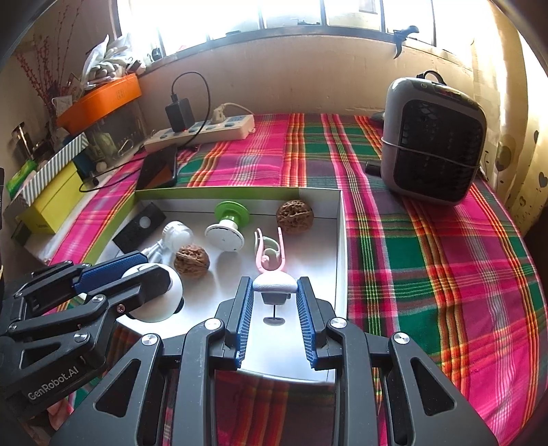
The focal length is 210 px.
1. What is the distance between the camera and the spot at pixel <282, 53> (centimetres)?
Estimated at 35.1 cm.
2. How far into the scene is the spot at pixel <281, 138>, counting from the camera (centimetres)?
It's 34.2 cm away.
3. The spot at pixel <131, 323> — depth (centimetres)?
Maybe 14.3 cm.
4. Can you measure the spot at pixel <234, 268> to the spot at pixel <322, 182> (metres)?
Close to 0.143 m.
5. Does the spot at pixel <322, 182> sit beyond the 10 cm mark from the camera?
yes
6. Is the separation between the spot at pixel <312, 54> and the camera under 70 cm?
yes
